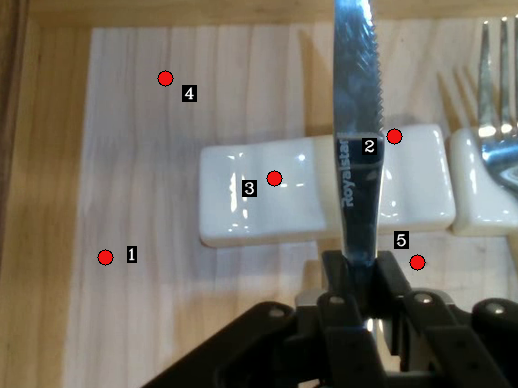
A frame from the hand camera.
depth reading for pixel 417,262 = 9.5 in
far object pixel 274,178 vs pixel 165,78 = Pixel 165,78
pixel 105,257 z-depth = 10.1 in
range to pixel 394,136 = 9.2 in
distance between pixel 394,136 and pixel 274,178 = 2.1 in
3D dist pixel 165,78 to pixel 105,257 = 3.6 in
